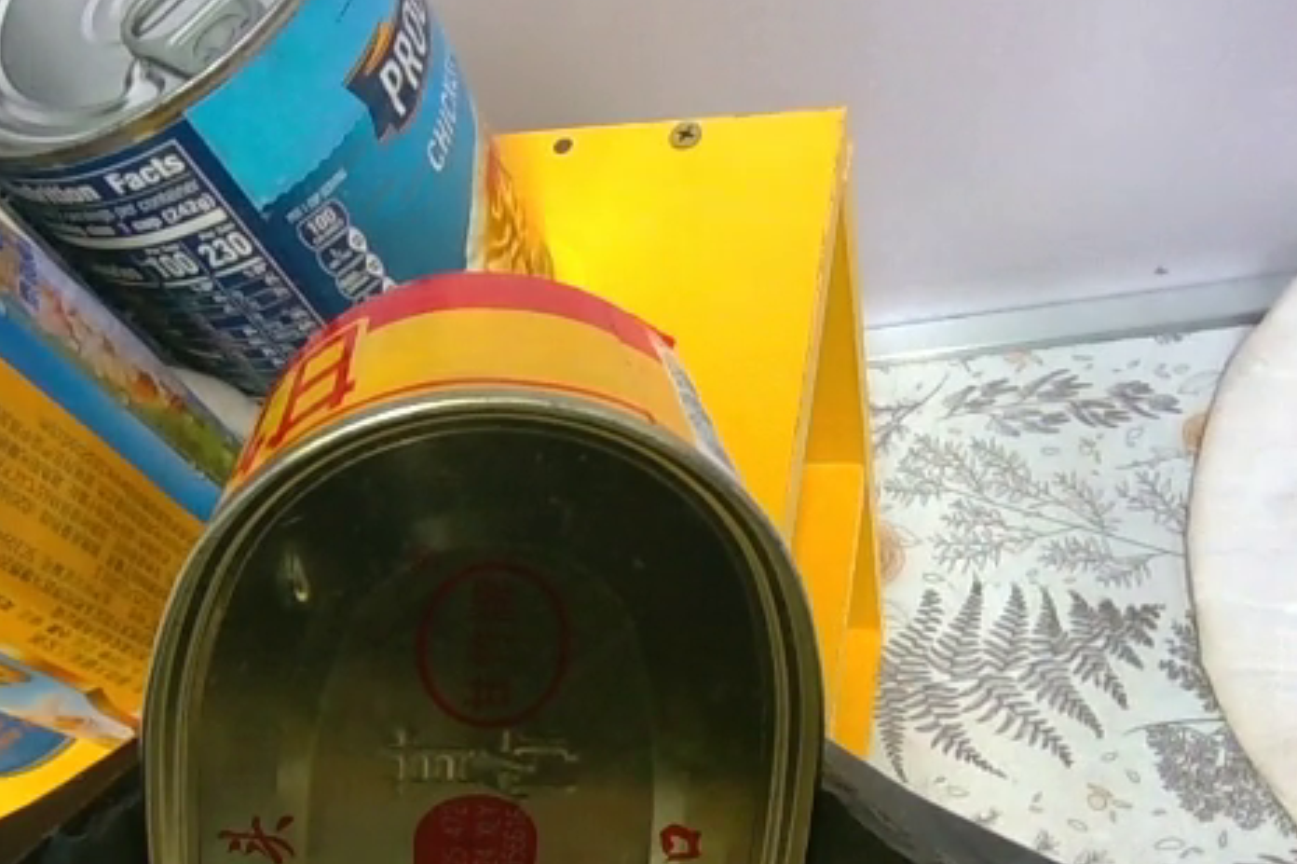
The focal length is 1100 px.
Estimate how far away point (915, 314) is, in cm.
60.5
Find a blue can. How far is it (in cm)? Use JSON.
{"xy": [213, 121], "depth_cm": 16.7}
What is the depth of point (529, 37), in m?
0.461
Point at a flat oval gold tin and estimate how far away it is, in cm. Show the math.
Position in the image: (479, 837)
Edges: (149, 763), (814, 763)
Span in pixels = 814 - 149 = 665 px
Physical span ≈ 6.5 cm
Distance = focal length · physical span / span in pixels = 1100 · 6.5 / 665 = 10.8 cm
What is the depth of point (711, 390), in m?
0.238
